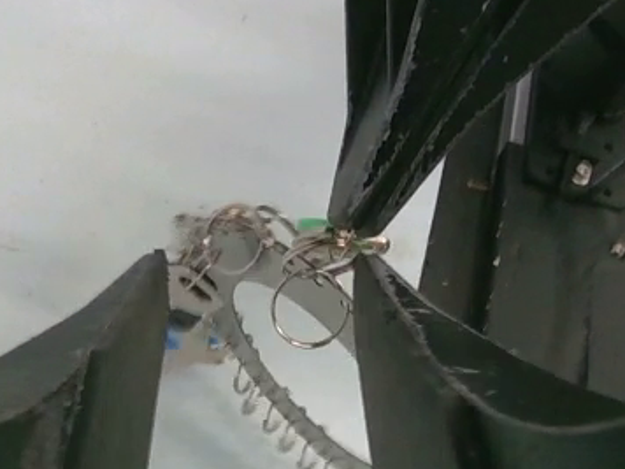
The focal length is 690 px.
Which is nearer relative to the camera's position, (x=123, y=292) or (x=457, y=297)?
(x=123, y=292)

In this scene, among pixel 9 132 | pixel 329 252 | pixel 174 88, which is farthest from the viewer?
pixel 174 88

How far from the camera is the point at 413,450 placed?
0.093m

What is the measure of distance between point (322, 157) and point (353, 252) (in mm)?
267

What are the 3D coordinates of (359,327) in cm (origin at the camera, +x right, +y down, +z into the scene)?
(0.9, 1.9, 14.2)

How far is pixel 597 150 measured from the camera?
1.556ft

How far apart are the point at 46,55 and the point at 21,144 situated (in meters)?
0.075

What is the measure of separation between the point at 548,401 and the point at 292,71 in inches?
16.59

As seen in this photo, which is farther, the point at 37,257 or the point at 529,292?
the point at 529,292

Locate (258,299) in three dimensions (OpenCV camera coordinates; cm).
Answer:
(-3.0, 3.5, 38.1)

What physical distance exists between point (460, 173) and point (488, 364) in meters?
0.383

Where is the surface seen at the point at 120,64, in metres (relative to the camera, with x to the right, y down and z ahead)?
(-0.129, -0.114, 0.445)

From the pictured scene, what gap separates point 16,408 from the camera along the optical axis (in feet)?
0.222

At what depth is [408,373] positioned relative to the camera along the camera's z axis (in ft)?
0.313

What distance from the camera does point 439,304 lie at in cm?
40.6

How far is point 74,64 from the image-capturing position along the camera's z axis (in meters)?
0.438

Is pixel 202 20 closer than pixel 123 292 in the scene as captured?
No

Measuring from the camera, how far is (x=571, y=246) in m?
0.438

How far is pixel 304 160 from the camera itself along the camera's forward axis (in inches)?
17.19

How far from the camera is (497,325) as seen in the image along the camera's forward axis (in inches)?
15.74

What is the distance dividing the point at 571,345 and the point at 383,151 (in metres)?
0.290

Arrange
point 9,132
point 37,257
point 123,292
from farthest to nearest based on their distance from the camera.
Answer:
point 9,132, point 37,257, point 123,292

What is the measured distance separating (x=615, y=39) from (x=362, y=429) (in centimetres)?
29.3
